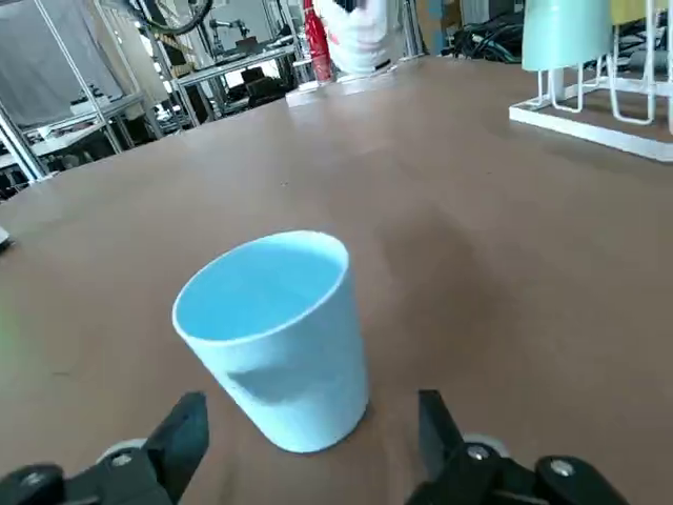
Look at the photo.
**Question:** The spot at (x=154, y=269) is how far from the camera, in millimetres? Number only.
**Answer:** 410

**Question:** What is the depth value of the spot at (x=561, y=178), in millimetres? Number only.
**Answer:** 347

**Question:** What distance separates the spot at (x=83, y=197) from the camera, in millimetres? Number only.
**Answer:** 779

